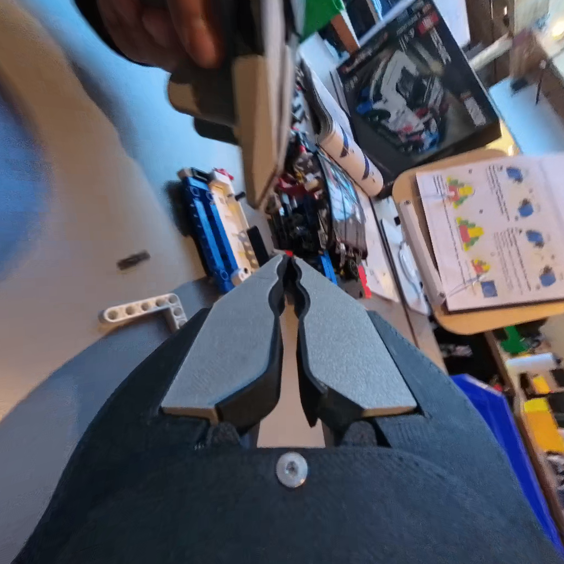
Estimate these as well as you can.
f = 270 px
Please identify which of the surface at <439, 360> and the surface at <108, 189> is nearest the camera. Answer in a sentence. The surface at <108, 189> is in front.
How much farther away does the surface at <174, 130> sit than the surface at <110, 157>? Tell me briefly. Estimated 0.049 m.
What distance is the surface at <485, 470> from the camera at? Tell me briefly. Approximately 0.052 m.
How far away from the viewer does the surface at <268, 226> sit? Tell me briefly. About 0.272 m from the camera.
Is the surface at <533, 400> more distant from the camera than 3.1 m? no
